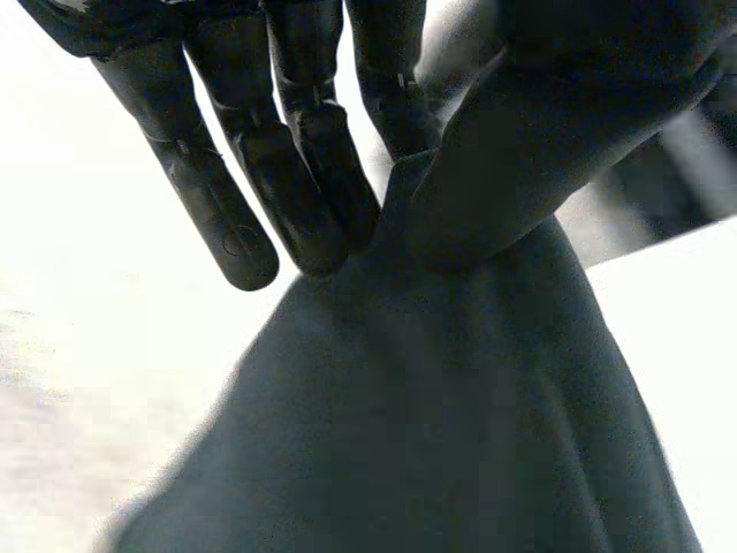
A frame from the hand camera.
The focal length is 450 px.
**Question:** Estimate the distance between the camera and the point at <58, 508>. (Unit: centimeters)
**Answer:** ~50.5 cm.

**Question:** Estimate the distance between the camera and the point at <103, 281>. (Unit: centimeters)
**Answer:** ~60.6 cm.

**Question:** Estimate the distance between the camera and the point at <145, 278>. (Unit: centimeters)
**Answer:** ~63.7 cm.

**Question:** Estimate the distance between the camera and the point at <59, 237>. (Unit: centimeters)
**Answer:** ~59.5 cm.

